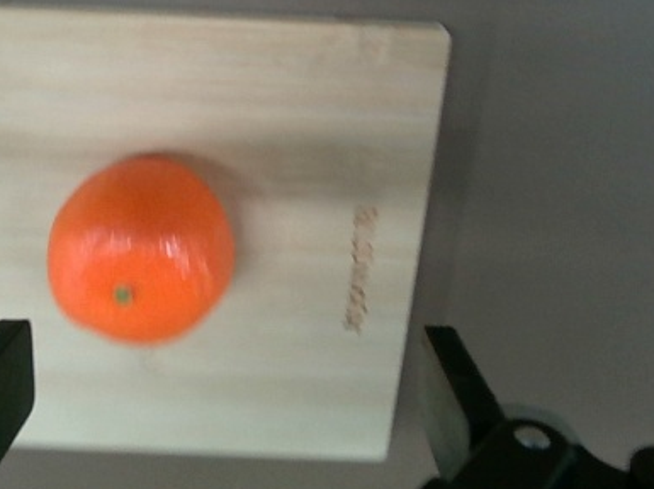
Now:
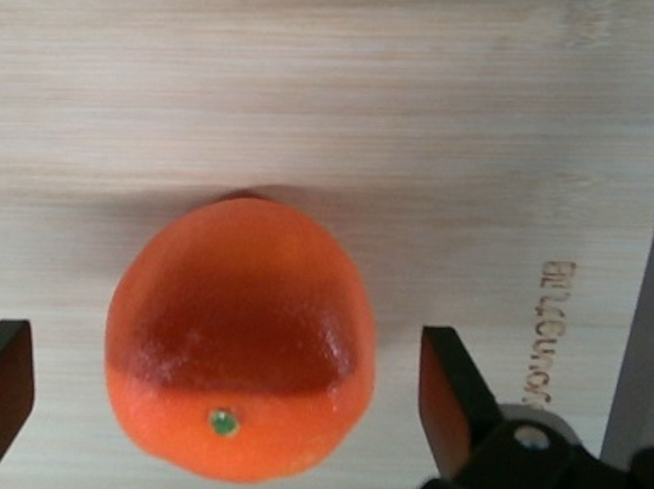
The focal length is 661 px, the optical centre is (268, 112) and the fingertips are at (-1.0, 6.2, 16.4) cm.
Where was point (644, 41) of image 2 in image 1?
[412, 61]
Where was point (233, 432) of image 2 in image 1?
[129, 304]
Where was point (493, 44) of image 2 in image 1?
[313, 60]
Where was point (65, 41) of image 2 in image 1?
[26, 47]
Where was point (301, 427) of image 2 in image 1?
[174, 302]
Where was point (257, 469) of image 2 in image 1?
[147, 332]
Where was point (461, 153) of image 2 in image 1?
[295, 131]
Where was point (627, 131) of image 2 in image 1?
[406, 120]
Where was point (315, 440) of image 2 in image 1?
[184, 313]
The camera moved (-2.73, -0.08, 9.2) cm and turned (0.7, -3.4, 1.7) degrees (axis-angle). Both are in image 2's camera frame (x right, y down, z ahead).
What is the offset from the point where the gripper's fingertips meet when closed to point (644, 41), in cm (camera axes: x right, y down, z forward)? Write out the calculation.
In image 1: (412, 61)
Lens distortion: small
With the camera's turn undone = (412, 61) rotated by (-0.7, 3.4, -1.7) degrees = (452, 64)
Parallax in x = 452 - 644 = -192 px
Pixels from centre = 452 - 268 = 184 px
Depth = (focal length * move right - pixels from centre * move ahead) / parallax = (661 * (-2.73) - 184 * 9.2) / (-192) = (-1804.53 - 1692.8) / (-192) = -3497.33 / (-192) = 18.2 cm
Right of the camera ≈ 10.5 cm
Down from the camera ≈ -2.0 cm
Offset = (right, down, depth) - fingertips = (10.5, -2.0, 18.2) - (-1.0, 6.2, 16.4) = (11.5, -8.2, 1.8) cm
Between the fingers? no
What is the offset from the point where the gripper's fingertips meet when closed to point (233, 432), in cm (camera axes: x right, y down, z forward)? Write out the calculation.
In image 1: (129, 304)
Lens distortion: small
With the camera's turn undone = (129, 304) rotated by (-0.7, 3.4, -1.7) degrees = (175, 314)
Parallax in y = 314 - 432 = -118 px
Pixels from centre = 314 - 112 = 202 px
Depth = (focal length * move down - pixels from centre * move ahead) / parallax = (661 * (-0.08) - 202 * 9.2) / (-118) = (-52.88 - 1858.4) / (-118) = -1911.28 / (-118) = 16.2 cm
Right of the camera = (x - centre x) * depth / focal length = (233 - 268) * 16.2 / 661 = -0.9 cm
Down from the camera = (y - centre y) * depth / focal length = (432 - 112) * 16.2 / 661 = 7.8 cm
Offset = (right, down, depth) - fingertips = (-0.9, 7.8, 16.2) - (-1.0, 6.2, 16.4) = (0.1, 1.6, -0.2) cm
Between the fingers? maybe
